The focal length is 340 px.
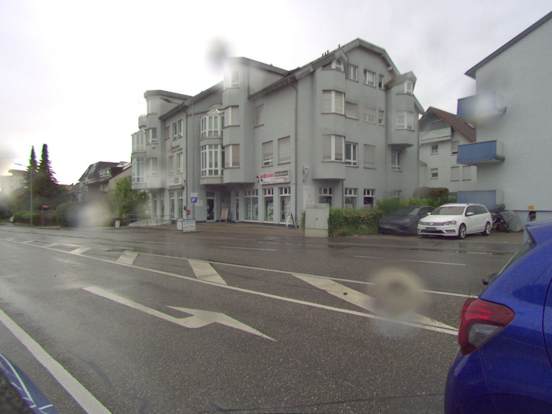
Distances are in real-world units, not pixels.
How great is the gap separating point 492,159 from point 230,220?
2049 cm

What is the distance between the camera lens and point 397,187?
2766 centimetres

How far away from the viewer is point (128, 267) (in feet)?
30.8

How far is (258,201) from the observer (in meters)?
30.5

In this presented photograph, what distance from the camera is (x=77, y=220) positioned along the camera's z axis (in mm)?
40089

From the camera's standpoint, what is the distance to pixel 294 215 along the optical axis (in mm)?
22035

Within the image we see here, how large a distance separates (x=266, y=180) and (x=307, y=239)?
9.11 meters

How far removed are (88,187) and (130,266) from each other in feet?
219

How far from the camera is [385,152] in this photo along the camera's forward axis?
2680 cm

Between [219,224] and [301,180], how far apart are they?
10.2 meters

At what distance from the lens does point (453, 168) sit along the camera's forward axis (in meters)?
37.0

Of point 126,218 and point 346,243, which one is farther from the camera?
point 126,218

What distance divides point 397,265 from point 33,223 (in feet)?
190

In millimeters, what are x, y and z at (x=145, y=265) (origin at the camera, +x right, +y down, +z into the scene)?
(-3578, 1571, 9619)

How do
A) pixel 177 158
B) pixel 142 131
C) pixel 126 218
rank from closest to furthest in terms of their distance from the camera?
1. pixel 177 158
2. pixel 142 131
3. pixel 126 218

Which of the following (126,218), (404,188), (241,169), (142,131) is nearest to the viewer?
(241,169)

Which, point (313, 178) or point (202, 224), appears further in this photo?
point (202, 224)

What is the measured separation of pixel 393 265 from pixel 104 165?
76.4 meters

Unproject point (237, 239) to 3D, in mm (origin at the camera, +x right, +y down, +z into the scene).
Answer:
(-1869, 1570, 16924)

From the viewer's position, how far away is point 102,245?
16.6 metres

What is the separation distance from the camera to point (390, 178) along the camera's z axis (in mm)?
27136

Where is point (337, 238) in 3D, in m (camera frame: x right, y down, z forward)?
(2.89, 1.46, 16.05)
